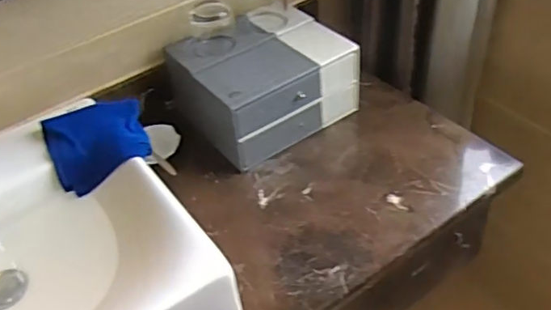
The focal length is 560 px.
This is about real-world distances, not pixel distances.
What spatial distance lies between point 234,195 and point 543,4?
650 millimetres

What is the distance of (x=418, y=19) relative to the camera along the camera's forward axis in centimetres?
106.6

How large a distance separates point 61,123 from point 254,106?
28.4cm

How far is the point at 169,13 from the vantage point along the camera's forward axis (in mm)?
960

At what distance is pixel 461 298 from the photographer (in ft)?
4.36

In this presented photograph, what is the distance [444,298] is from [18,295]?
97.2 cm

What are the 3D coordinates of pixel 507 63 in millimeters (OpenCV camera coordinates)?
(460, -181, 1114)

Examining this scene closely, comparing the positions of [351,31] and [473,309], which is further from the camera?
[473,309]

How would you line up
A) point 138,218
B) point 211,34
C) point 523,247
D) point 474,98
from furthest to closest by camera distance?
point 523,247, point 474,98, point 211,34, point 138,218

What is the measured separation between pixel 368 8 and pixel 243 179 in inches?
18.74

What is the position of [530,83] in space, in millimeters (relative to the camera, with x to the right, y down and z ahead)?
(498, -139, 1102)

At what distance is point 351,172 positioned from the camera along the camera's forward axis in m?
0.89

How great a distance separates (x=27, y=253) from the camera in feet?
2.45

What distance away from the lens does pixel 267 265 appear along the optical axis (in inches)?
29.93

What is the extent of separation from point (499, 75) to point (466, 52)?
107mm

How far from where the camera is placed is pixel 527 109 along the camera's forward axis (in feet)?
3.71

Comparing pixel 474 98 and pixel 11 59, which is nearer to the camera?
pixel 11 59

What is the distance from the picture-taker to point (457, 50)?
1.08m

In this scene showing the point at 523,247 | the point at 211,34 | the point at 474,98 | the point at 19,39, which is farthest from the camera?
the point at 523,247

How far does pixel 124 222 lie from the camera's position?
2.345ft

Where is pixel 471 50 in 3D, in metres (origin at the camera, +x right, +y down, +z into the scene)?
(0.379, -0.202, 1.088)

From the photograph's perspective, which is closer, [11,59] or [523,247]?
[11,59]
